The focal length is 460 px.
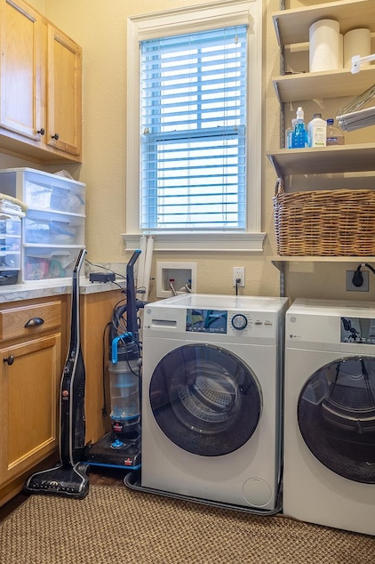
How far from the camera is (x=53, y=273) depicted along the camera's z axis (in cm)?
259

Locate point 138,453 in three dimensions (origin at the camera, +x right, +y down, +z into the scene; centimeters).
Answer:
(-24, 83, 224)

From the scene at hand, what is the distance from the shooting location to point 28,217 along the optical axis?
2.38 meters

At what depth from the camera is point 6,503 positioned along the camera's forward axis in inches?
78.0

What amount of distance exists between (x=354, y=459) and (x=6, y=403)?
1372 mm

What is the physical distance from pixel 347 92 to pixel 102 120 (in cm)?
145

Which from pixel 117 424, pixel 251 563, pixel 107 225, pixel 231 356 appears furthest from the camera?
pixel 107 225

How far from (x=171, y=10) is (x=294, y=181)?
126 cm

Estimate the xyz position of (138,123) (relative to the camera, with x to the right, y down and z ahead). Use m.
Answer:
(-0.30, -0.97, 2.82)

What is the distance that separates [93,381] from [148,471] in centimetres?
55

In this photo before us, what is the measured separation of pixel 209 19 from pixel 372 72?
1.03 meters

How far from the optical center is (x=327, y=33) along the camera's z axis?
2166 millimetres

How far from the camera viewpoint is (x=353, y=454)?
5.80ft

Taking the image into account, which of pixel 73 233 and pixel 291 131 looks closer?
pixel 291 131

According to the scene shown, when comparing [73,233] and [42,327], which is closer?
[42,327]

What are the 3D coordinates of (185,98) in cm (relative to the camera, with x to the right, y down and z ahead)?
(-1, -109, 274)

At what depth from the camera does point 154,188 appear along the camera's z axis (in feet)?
9.27

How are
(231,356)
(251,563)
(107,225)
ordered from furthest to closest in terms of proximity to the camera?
(107,225), (231,356), (251,563)

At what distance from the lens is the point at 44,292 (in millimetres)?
2042

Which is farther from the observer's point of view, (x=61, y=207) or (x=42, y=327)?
(x=61, y=207)

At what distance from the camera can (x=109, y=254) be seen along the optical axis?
2.90 m

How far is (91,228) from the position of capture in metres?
2.93

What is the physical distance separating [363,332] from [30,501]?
61.6 inches
